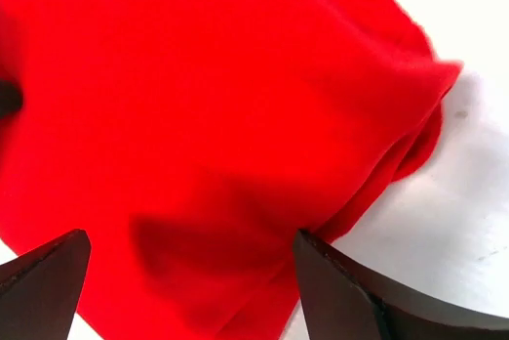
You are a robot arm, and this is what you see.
Distance of the red cloth at (x=222, y=104) from the gripper fingertips? Don't use digits.
Five centimetres
